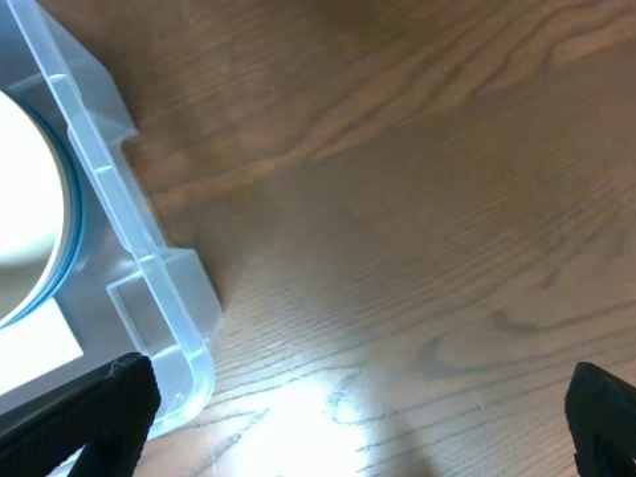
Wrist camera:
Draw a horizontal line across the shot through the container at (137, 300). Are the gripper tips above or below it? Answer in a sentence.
The gripper tips appear below the container at (137, 300) in the shot.
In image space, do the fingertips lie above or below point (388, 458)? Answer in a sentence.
In the shot, the fingertips are above point (388, 458).
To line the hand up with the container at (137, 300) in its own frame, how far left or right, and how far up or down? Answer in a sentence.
In the gripper frame, pointing the fingers straight at the container at (137, 300) calls for a shift of 177 mm left and 118 mm down.
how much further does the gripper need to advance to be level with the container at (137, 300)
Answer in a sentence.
Along where the gripper points, the separation between its tips and the container at (137, 300) is 219 mm.
